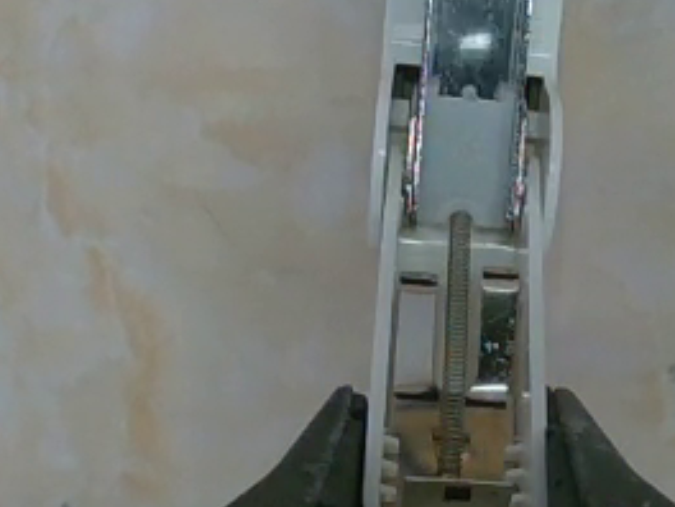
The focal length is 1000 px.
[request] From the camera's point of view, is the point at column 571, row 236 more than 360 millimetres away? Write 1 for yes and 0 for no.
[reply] 0
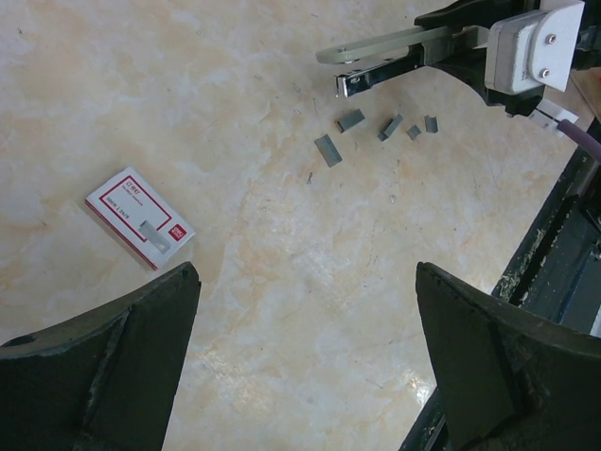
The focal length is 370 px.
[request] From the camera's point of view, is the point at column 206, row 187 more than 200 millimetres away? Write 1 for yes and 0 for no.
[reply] 1
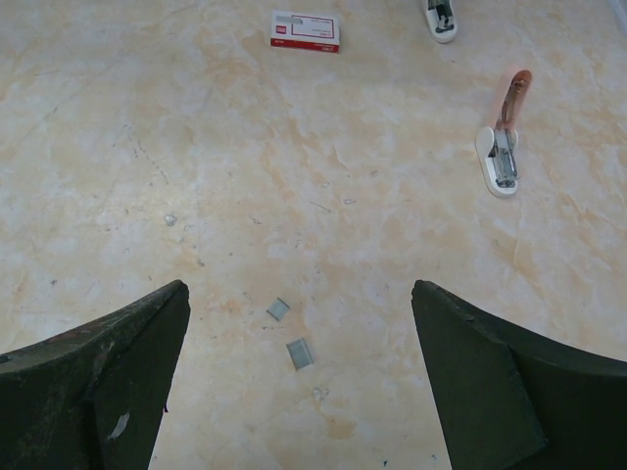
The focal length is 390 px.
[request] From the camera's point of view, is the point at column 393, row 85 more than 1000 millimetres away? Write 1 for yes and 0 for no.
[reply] 0
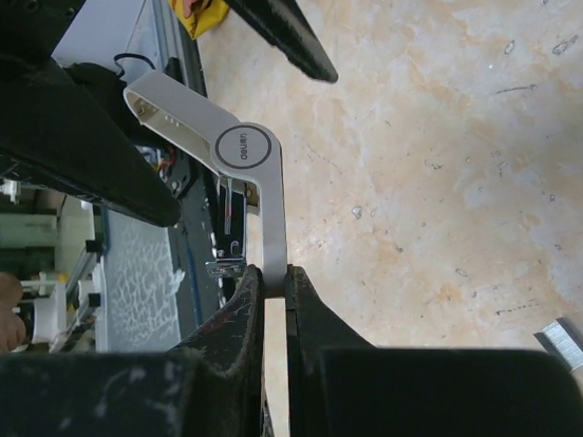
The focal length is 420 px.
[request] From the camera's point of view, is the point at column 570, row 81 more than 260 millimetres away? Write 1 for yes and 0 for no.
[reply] 0
